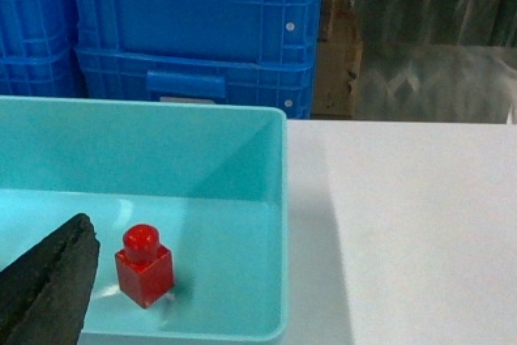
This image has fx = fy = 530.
Shift the hand to face the small glossy red block: how much over and up or down? (in cm) Answer: left: 9.3 cm, then down: 20.2 cm
If the hand keeps moving straight where it points, how far until the fingertips are level with the small glossy red block? (in cm) Answer: 19.8 cm
